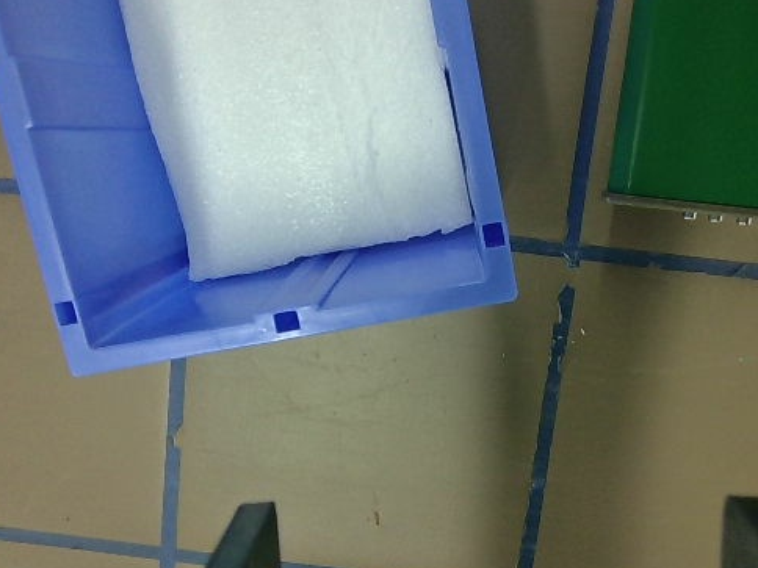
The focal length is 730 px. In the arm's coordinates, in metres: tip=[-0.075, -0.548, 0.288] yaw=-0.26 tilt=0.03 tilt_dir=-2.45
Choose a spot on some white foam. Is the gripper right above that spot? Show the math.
White foam: at (274, 3)
Going straight down, the gripper lands at: (469, 283)
Error right in the picture ~ -0.104 m
Error up in the picture ~ 0.164 m
Picture right, in the arm's axes = (cos(yaw), sin(yaw)) = (cos(-0.26), sin(-0.26)) = (0.966, -0.257)
Picture up, in the arm's axes = (-sin(yaw), cos(yaw)) = (0.257, 0.966)
Move = error right * picture right + error up * picture up = -0.104 * (0.966, -0.257) + 0.164 * (0.257, 0.966) = (-0.058, 0.185) m
New position = tip + move = (-0.075, -0.548) + (-0.058, 0.185) = (-0.133, -0.363) m
Distance to move = sqrt((-0.058)**2 + 0.185**2) = 0.194 m
Lined up (within 0.02 m)? 0.194 >= 0.02, so no
